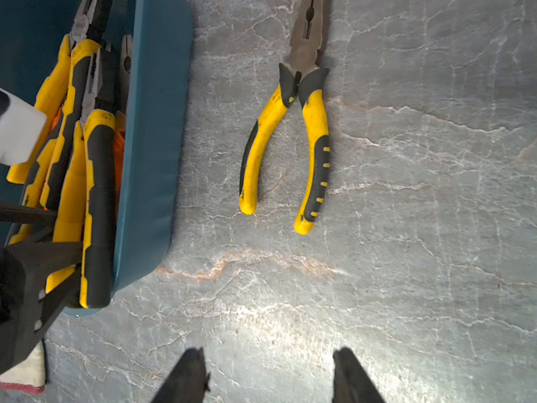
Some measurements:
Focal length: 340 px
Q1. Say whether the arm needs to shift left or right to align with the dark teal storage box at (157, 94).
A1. left

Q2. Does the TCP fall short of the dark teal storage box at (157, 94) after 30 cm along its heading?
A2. Nope

